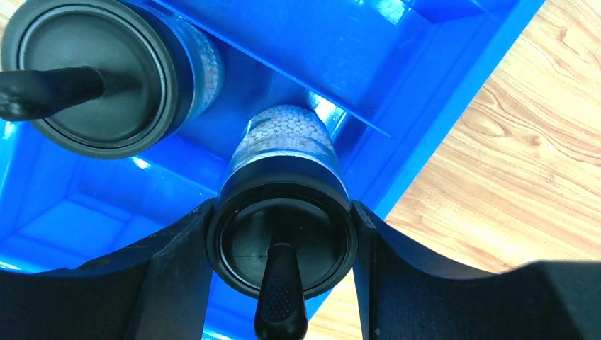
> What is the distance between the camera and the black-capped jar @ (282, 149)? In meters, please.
0.130m
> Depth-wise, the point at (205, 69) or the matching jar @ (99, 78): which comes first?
the matching jar @ (99, 78)
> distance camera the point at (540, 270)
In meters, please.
0.035m
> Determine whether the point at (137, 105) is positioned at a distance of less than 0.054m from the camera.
no
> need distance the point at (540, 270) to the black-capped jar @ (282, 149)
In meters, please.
0.103m
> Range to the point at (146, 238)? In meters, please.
0.097m
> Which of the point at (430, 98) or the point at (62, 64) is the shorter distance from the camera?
the point at (62, 64)
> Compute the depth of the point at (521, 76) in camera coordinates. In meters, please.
0.237m
